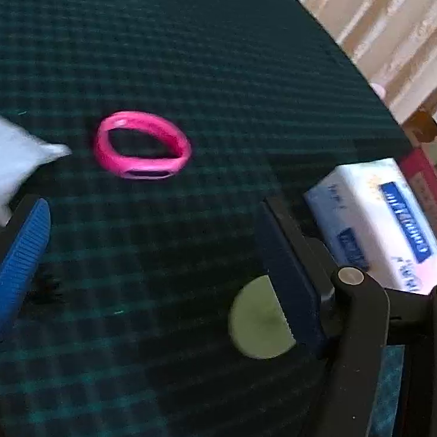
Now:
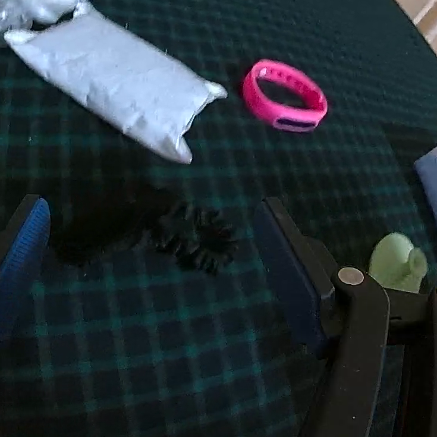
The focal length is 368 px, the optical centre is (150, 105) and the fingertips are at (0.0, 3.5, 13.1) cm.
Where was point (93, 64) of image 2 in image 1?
out of view
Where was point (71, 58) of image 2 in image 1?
out of view
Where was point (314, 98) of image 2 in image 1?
[174, 145]
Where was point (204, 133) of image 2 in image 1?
[47, 191]
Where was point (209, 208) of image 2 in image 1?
[46, 262]
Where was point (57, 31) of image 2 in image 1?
out of view
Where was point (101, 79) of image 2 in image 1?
out of view
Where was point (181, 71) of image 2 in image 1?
[15, 138]
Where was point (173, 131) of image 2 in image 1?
out of view
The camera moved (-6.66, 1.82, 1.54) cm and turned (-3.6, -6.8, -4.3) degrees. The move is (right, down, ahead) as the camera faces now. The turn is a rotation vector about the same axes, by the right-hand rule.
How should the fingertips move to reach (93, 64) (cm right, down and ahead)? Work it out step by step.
Match in image 1: out of view, so can't triangulate
Depth by eye ≈ 16.4 cm
Right of the camera = (x - centre x) × depth / focal length = (93 - 150) × 16.4 / 368 = -2.5 cm
Down from the camera = (y - centre y) × depth / focal length = (64 - 105) × 16.4 / 368 = -1.8 cm
From the fingertips = (right, down, depth) - fingertips = (-2.5, -1.8, 16.4) - (0.0, 3.5, 13.1) = (-2.5, -5.3, 3.3) cm
Between the fingers? no
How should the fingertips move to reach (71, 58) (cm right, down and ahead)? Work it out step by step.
Match in image 1: out of view, so can't triangulate
Depth by eye ≈ 16.4 cm
Right of the camera = (x - centre x) × depth / focal length = (71 - 150) × 16.4 / 368 = -3.5 cm
Down from the camera = (y - centre y) × depth / focal length = (58 - 105) × 16.4 / 368 = -2.1 cm
From the fingertips = (right, down, depth) - fingertips = (-3.5, -2.1, 16.4) - (0.0, 3.5, 13.1) = (-3.5, -5.6, 3.3) cm
Between the fingers? no
